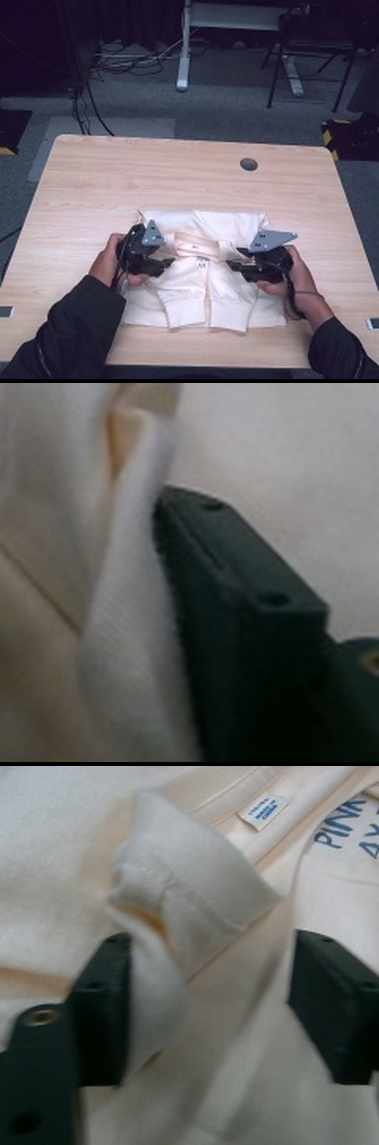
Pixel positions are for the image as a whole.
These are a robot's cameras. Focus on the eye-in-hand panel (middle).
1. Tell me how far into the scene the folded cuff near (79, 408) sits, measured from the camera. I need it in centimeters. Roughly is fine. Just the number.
9
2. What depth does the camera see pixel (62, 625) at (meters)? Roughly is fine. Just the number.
0.11
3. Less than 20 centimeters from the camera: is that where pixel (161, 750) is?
yep
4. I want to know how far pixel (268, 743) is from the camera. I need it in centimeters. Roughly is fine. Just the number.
8
